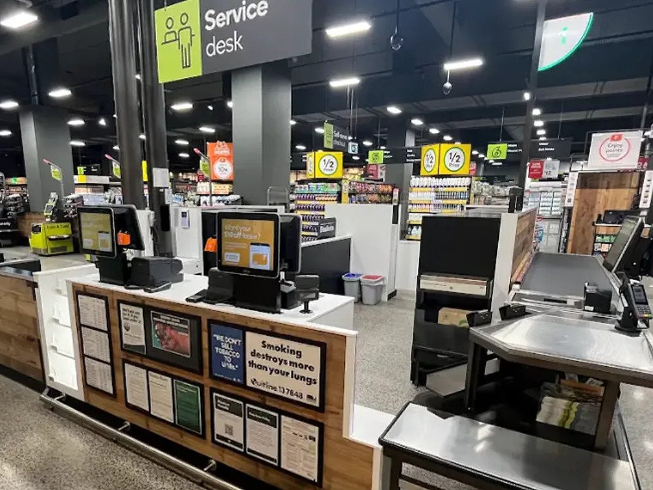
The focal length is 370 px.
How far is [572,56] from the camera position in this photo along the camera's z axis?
27.4 feet

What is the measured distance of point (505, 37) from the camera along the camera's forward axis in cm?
798

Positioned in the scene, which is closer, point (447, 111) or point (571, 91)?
point (571, 91)

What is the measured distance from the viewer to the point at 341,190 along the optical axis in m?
9.49

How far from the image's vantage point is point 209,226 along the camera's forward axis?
2508mm

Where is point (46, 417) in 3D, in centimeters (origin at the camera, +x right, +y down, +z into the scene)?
(-205, 127, 241)

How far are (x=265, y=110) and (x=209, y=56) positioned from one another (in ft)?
15.1

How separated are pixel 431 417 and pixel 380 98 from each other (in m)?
9.48

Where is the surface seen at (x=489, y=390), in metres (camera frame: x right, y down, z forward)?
(0.92, 0.84, 2.28)

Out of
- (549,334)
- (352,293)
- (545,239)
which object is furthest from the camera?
(545,239)

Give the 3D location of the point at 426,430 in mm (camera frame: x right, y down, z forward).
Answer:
(424, 813, 1686)

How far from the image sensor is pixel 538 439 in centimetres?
170

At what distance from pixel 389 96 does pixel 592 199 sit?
5.27 metres

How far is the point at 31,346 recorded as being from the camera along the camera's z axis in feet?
8.73

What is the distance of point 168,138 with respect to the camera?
1678cm

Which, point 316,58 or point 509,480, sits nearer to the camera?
point 509,480

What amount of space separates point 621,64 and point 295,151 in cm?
1450

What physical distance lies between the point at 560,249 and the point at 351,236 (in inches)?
249

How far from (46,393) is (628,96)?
49.7 ft

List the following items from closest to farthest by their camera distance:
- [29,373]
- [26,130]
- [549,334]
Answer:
[549,334] < [29,373] < [26,130]

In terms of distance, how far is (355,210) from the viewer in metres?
6.14

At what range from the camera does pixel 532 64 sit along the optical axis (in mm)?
4237

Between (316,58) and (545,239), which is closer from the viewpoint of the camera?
(316,58)
